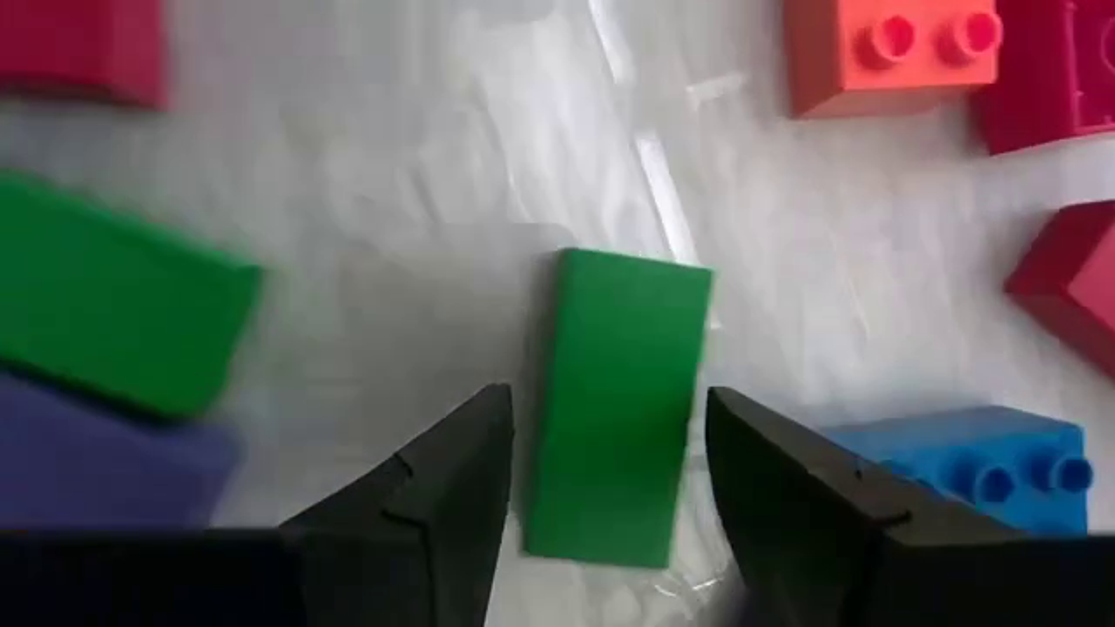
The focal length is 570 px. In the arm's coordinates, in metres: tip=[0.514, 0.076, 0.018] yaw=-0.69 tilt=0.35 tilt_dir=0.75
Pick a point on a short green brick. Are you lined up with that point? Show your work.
Short green brick: pixel (614, 401)
Going straight down, the gripper lands at: (608, 404)
Error right in the picture ≈ 0.001 m
Error up in the picture ≈ 0.001 m
Picture right, in the arm's axes = (cos(yaw), sin(yaw)) = (cos(-0.69), sin(-0.69)) = (0.771, -0.637)
Picture up, in the arm's axes = (-sin(yaw), cos(yaw)) = (0.637, 0.771)
Move = error right * picture right + error up * picture up = 0.001 * (0.771, -0.637) + 0.001 * (0.637, 0.771) = (0.001, 0.000) m
New position = tip + move = (0.514, 0.076) + (0.001, 0.000) = (0.515, 0.076) m
Length of the move = sqrt(0.001^2 + 0.000^2) = 0.001 m
Lined up (within 0.02 m)? 0.001 < 0.02, so yes
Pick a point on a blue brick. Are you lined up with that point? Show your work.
Blue brick: pixel (950, 462)
Going straight down, the gripper lands at: (608, 404)
Error right in the picture ≈ 0.070 m
Error up in the picture ≈ -0.013 m
Picture right, in the arm's axes = (cos(yaw), sin(yaw)) = (cos(-0.69), sin(-0.69)) = (0.771, -0.637)
Picture up, in the arm's axes = (-sin(yaw), cos(yaw)) = (0.637, 0.771)
Move = error right * picture right + error up * picture up = 0.070 * (0.771, -0.637) + (-0.013) * (0.637, 0.771) = (0.046, -0.055) m
New position = tip + move = (0.514, 0.076) + (0.046, -0.055) = (0.560, 0.021) m
Length of the move = sqrt(0.046^2 + (-0.055)^2) = 0.072 m
Lined up (within 0.02 m)? 0.072 >= 0.02, so no
